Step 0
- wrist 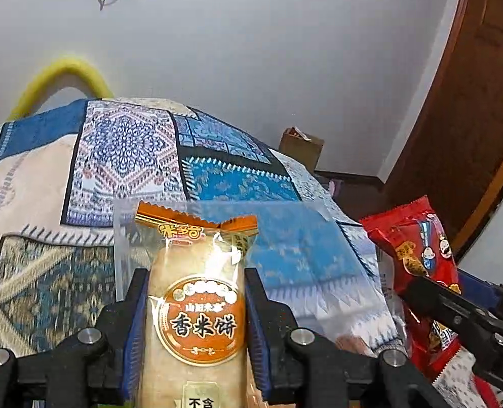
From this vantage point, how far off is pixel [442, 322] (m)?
roughly 0.134 m
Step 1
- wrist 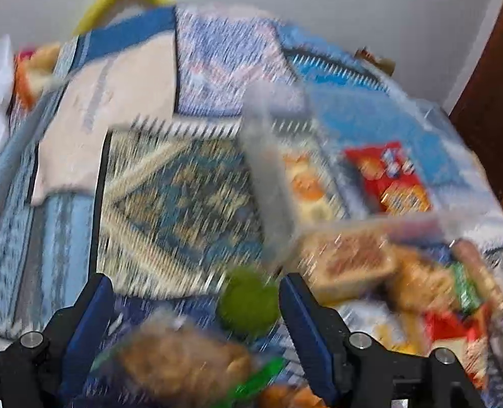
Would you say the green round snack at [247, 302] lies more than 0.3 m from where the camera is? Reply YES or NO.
NO
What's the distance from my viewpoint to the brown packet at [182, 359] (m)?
roughly 0.151 m
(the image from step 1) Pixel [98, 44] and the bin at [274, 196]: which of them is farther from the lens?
pixel [98, 44]
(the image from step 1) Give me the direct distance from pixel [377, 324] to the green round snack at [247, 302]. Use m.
roughly 0.087 m
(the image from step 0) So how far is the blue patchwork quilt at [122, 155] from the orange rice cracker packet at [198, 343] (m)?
roughly 0.421 m
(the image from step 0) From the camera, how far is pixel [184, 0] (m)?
roughly 1.055 m
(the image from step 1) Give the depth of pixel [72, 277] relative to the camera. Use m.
roughly 0.210 m
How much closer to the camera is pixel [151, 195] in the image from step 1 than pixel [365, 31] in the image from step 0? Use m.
1.181 m
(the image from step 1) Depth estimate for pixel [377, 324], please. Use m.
roughly 0.180 m
